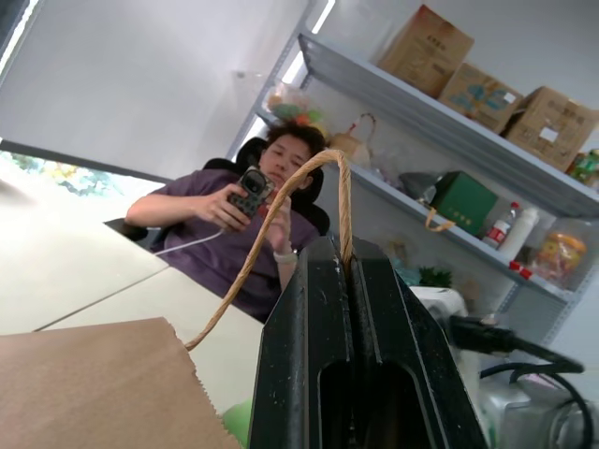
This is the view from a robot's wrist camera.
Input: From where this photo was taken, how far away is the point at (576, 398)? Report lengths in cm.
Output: 27cm.
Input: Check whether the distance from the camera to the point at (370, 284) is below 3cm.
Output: No.
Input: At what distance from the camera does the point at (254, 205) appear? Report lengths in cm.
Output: 75cm.
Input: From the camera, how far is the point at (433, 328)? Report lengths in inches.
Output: 3in.
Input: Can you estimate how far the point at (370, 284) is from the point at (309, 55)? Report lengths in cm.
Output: 165cm.
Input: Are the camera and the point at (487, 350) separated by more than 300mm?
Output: No.
